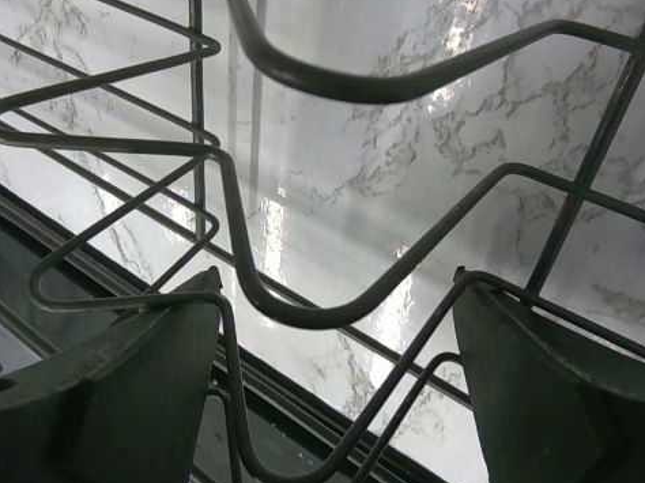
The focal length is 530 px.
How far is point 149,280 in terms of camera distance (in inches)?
10.92

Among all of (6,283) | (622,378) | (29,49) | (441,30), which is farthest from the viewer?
(6,283)

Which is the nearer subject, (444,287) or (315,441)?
(444,287)

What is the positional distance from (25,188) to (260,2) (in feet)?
0.733

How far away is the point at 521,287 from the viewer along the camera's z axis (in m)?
0.149

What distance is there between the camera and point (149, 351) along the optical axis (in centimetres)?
9.7

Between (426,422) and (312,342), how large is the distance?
0.054m

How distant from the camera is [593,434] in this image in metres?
0.068

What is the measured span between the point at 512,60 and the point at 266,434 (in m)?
0.221

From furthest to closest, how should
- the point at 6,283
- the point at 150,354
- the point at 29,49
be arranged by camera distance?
the point at 6,283, the point at 29,49, the point at 150,354

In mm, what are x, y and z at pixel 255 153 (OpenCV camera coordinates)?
(-24, -31, 187)

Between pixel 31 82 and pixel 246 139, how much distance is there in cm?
13.6

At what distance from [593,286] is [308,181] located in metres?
0.092

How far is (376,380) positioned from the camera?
0.681ft

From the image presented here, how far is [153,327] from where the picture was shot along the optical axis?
0.344ft

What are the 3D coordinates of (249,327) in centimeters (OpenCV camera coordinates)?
(-3.2, 3.8, 24.2)

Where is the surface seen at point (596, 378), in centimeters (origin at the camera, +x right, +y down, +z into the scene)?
(3.9, 1.9, 7.4)

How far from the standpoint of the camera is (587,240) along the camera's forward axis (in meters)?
0.132

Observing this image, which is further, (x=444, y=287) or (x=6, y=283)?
(x=6, y=283)

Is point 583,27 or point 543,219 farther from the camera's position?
point 543,219

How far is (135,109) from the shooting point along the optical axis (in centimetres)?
21.6

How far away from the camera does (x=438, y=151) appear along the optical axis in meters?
0.145

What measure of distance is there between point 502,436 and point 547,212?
0.190ft
